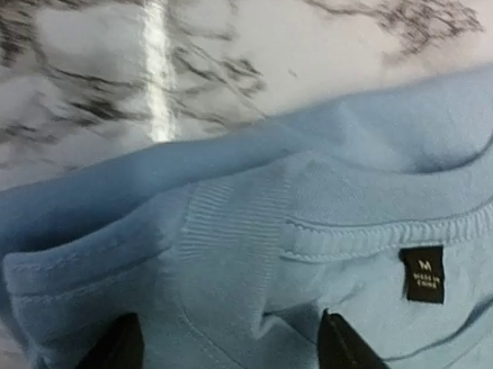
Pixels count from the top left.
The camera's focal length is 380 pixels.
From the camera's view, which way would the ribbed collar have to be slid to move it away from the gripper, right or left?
Right
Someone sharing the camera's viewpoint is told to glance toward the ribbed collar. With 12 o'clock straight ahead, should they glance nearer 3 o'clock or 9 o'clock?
3 o'clock
